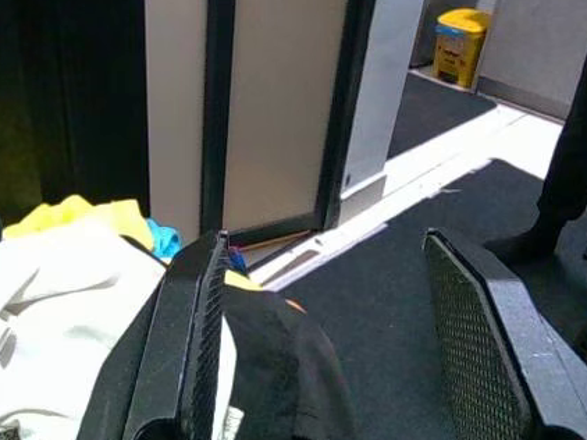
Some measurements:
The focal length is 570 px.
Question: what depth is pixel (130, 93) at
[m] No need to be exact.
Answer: It's roughly 0.55 metres from the lens.

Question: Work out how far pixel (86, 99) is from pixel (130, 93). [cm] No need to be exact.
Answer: The distance is about 5 centimetres.

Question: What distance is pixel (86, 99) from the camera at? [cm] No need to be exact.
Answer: About 51 centimetres from the camera.

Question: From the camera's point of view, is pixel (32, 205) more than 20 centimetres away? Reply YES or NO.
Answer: YES.

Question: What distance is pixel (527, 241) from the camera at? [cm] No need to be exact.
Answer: 135 centimetres, roughly.

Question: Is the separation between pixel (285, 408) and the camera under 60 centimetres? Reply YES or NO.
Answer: YES.

